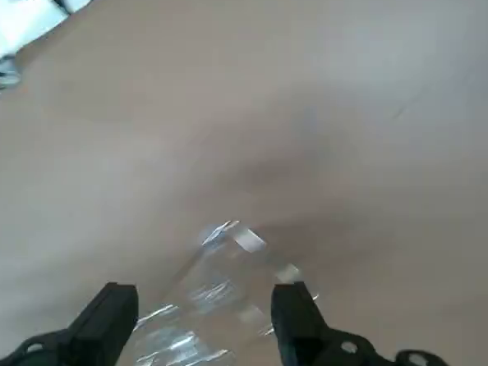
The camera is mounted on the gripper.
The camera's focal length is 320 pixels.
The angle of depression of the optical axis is 68 degrees.
